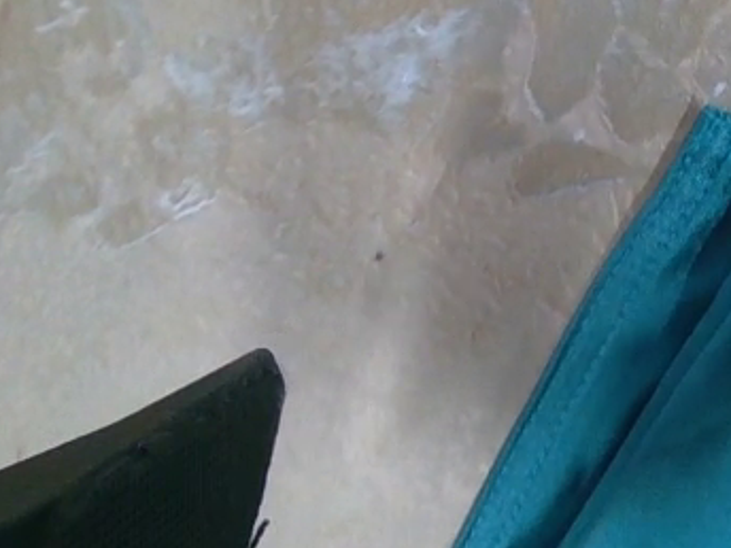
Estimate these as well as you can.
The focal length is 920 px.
From where this photo was taken, how far away is pixel 551,219? (Unit: cm)
Roughly 16.3 cm.
Depth estimate for pixel 234,134, please. (Unit: cm)
Close to 17.5 cm.
please estimate depth for pixel 551,287
(Unit: cm)
Approximately 16.6 cm.
the depth at pixel 532,1? (Unit: cm)
It's about 15.5 cm away.
Straight-line distance, pixel 551,287 to pixel 551,219? (Unit: cm)
approx 1.3 cm
what is distance between pixel 470,453 and pixel 568,413
(Unit: cm)
My estimate is 2.1 cm.
Say whether pixel 593,90 is located less than 10 cm from the camera that shot this. (yes/no)
no
Where along the depth axis is pixel 568,413, counting from the camera? (Unit: cm)
It's about 16.9 cm away.
